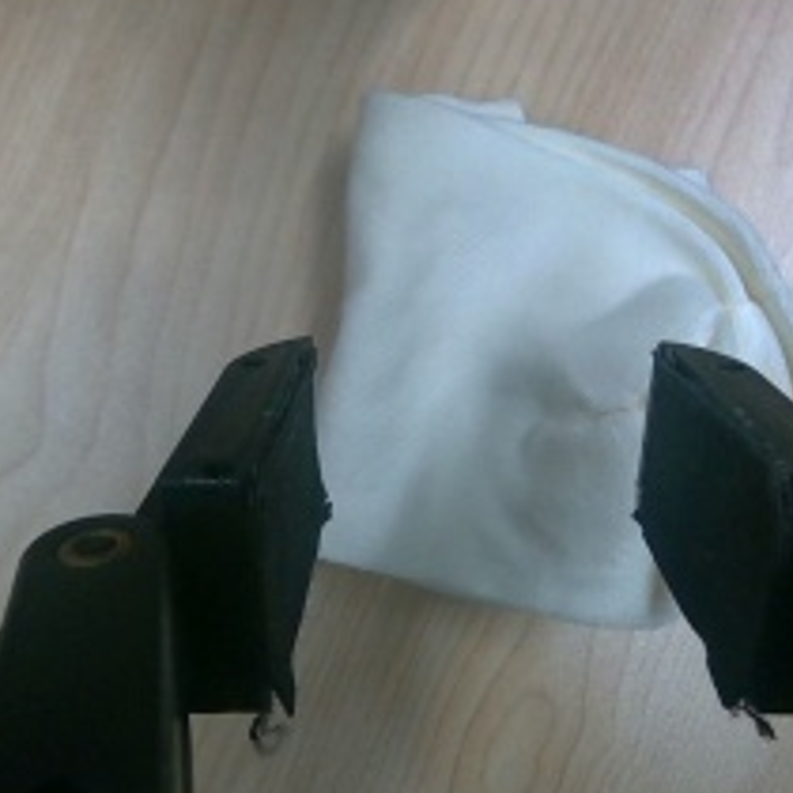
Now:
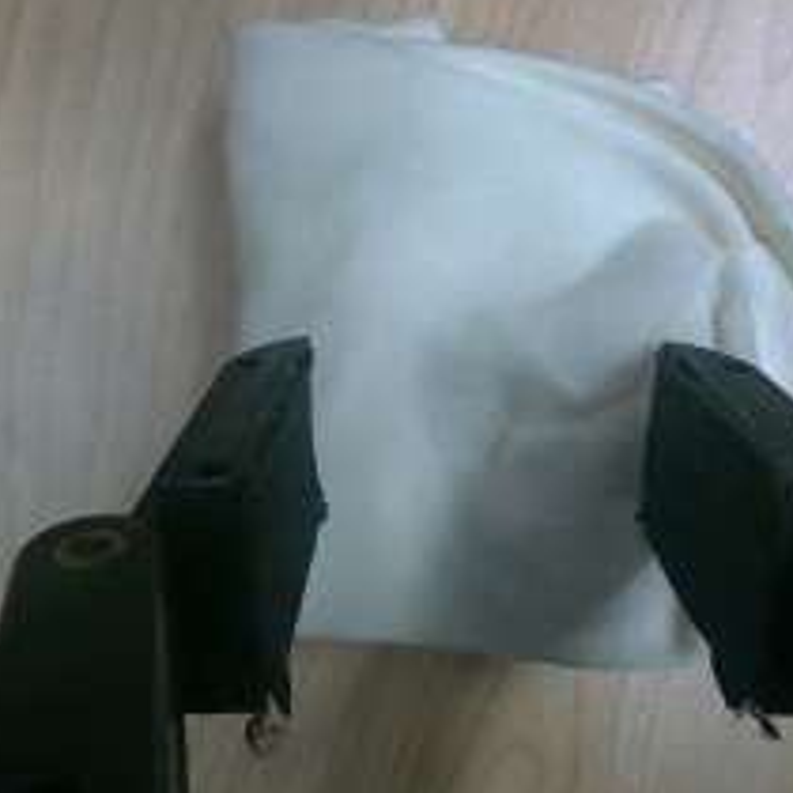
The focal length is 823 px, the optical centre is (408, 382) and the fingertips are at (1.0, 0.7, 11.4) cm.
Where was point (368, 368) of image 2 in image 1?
[432, 364]
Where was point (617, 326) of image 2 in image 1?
[629, 351]
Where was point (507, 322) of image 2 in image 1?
[544, 340]
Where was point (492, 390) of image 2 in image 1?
[527, 389]
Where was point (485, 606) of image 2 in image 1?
[517, 561]
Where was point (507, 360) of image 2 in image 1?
[541, 368]
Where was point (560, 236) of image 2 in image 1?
[594, 278]
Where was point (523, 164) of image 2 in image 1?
[572, 220]
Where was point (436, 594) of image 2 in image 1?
[477, 549]
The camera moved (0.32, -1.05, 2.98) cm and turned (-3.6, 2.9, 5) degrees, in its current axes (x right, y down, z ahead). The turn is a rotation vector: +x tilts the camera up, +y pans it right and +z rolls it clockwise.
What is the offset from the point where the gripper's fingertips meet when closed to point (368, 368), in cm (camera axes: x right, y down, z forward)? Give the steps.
Same point in image 1: (432, 364)
Lens distortion: small
Without the rotation = (432, 364) rotated by (3.6, -2.9, -5) degrees = (386, 312)
Disparity in y = 312 - 368 = -56 px
Pixels from centre = 312 - 382 = -70 px
Depth = (focal length * move down - pixels from centre * move ahead) / disparity = (823 * (-1.05) - (-70) * 2.98) / (-56) = (-864.15 - (-208.6)) / (-56) = -655.55 / (-56) = 11.7 cm
Right of the camera = (x - centre x) * depth / focal length = (368 - 408) * 11.7 / 823 = -0.6 cm
Down from the camera = (y - centre y) * depth / focal length = (368 - 382) * 11.7 / 823 = -0.2 cm
Offset = (right, down, depth) - fingertips = (-0.6, -0.2, 11.7) - (1.0, 0.7, 11.4) = (-1.6, -0.9, 0.3) cm
Would the fingertips close on that exact spot? maybe
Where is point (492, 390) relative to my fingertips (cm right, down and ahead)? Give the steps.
Same point in image 1: (527, 389)
Lens distortion: small
Without the rotation = (527, 389) rotated by (3.6, -2.9, -5) degrees = (483, 329)
Disparity in y = 329 - 390 = -61 px
Pixels from centre = 329 - 382 = -53 px
Depth = (focal length * move down - pixels from centre * move ahead) / disparity = (823 * (-1.05) - (-53) * 2.98) / (-61) = (-864.15 - (-157.94)) / (-61) = -706.21 / (-61) = 11.6 cm
Right of the camera = (x - centre x) * depth / focal length = (492 - 408) * 11.6 / 823 = 1.2 cm
Down from the camera = (y - centre y) * depth / focal length = (390 - 382) * 11.6 / 823 = 0.1 cm
Offset = (right, down, depth) - fingertips = (1.2, 0.1, 11.6) - (1.0, 0.7, 11.4) = (0.2, -0.6, 0.2) cm
Would the fingertips close on that exact spot? yes
